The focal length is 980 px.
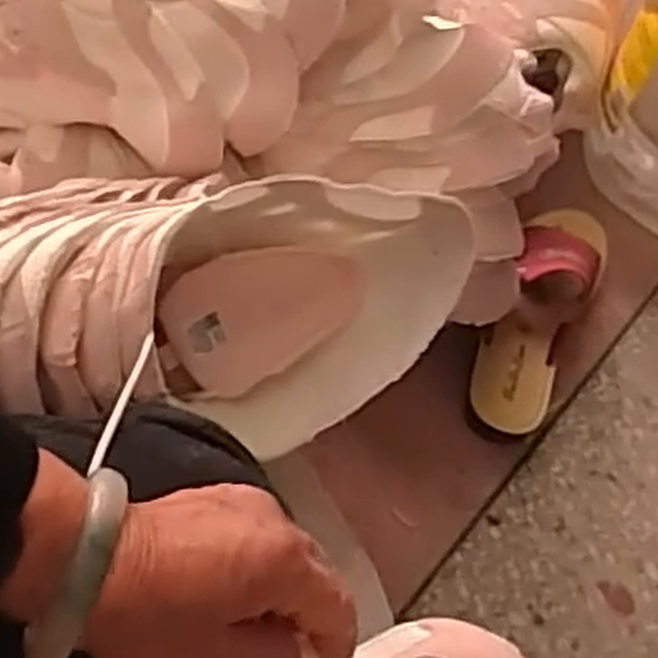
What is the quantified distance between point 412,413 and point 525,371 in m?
0.098

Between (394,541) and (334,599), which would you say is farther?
(394,541)

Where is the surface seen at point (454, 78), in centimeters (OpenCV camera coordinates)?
(8.6, -17.3, 67.2)

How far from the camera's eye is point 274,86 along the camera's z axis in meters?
0.669

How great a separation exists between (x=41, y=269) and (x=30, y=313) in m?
0.027

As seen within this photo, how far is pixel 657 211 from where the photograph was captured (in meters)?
0.903

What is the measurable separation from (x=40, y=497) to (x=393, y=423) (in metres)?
0.532

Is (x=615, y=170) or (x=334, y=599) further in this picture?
(x=615, y=170)

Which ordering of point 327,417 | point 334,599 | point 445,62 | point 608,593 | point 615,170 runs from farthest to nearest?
point 615,170, point 608,593, point 445,62, point 327,417, point 334,599

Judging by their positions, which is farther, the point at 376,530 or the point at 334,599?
the point at 376,530

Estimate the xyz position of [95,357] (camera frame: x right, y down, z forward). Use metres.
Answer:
(-0.130, 0.015, 0.543)

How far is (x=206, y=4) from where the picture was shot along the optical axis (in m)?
0.659

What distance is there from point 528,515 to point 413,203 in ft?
1.105

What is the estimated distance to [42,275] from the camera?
556 mm

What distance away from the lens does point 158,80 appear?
661 mm

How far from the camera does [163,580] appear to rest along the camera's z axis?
12.68 inches

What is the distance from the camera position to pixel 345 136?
2.305 feet

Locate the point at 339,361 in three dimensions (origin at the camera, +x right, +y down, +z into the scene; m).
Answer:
(0.006, 0.019, 0.615)

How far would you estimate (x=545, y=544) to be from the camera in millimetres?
799

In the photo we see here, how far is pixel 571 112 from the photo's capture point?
0.881m

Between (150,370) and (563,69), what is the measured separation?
519 mm

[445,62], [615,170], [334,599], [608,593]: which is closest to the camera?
[334,599]

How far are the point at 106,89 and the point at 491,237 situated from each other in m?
0.288
